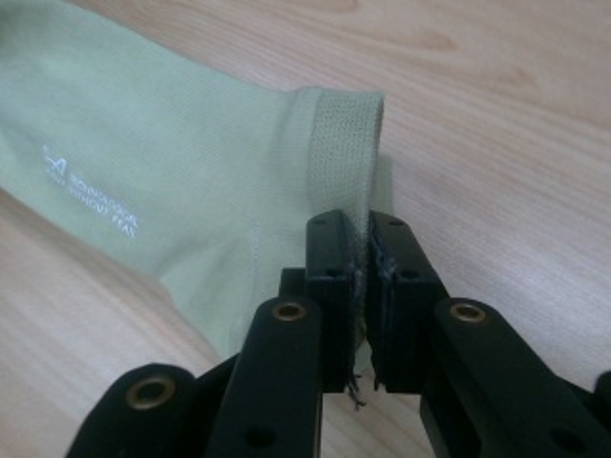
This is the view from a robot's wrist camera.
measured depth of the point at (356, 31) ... 0.197 m.
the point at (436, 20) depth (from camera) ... 0.196 m.
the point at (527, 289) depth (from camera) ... 0.154 m.
